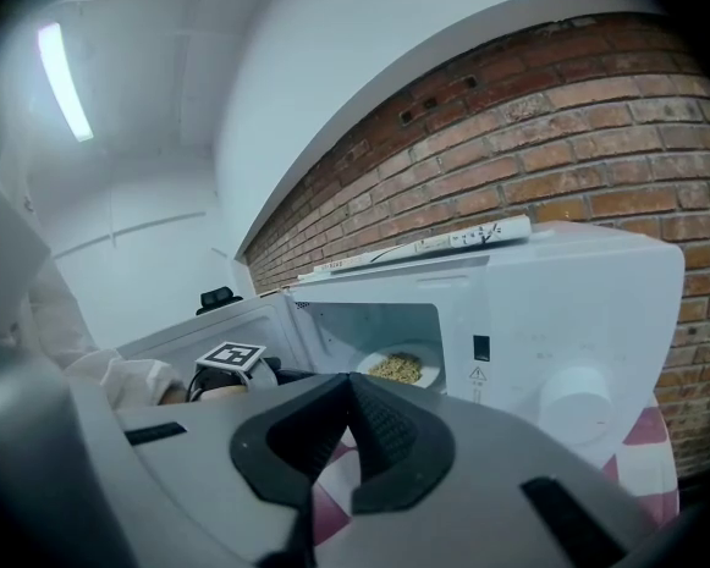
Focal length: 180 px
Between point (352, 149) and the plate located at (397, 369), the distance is 67.9 centimeters.
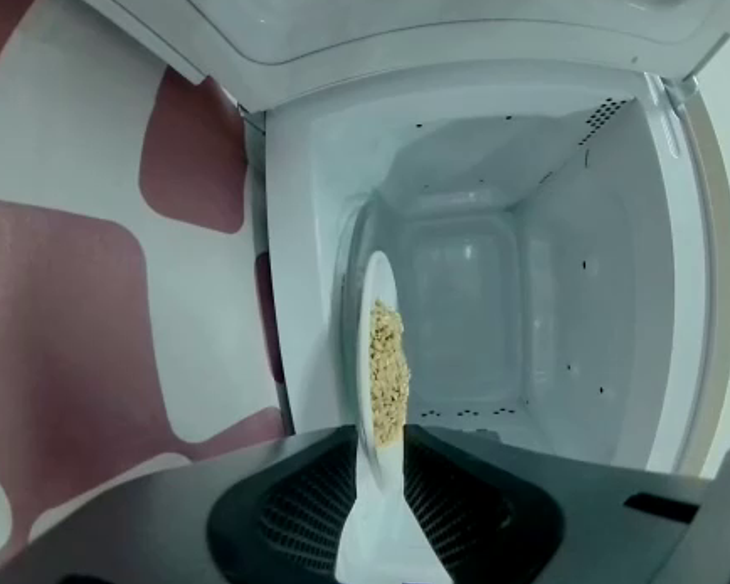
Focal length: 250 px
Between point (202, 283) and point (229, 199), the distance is 4.5 centimeters.
